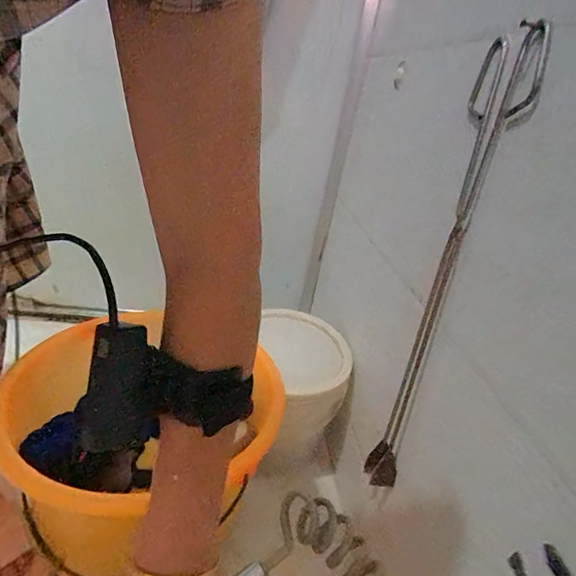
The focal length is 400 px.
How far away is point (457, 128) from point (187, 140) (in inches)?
14.74

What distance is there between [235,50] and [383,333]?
1.843ft

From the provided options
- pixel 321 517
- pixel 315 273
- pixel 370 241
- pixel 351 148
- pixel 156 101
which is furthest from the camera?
pixel 315 273

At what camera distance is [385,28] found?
28.70 inches

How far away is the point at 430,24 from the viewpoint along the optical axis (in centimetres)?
58.5

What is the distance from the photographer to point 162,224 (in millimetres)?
241

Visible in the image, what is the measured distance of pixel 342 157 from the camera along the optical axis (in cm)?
91.8

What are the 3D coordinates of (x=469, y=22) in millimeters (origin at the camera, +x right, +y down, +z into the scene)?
(217, -319, 484)

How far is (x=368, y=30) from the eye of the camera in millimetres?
785

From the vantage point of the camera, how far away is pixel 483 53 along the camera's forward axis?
43.2cm

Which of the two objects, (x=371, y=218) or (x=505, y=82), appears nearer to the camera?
(x=505, y=82)

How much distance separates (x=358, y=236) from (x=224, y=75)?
0.665m

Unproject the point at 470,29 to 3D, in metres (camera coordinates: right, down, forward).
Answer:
(0.215, -0.304, 0.474)

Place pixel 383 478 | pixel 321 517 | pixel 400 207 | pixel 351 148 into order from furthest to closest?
1. pixel 351 148
2. pixel 400 207
3. pixel 383 478
4. pixel 321 517

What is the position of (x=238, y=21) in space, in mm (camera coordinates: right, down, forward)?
(-23, -123, 186)

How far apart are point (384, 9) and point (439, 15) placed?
0.221m

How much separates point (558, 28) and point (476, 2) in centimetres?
20.9

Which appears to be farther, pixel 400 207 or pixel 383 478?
pixel 400 207

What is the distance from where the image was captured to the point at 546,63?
1.053 feet

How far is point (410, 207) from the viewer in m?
0.616

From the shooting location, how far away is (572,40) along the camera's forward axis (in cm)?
28.7

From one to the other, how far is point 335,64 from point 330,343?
59.2 centimetres

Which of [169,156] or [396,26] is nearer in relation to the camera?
[169,156]
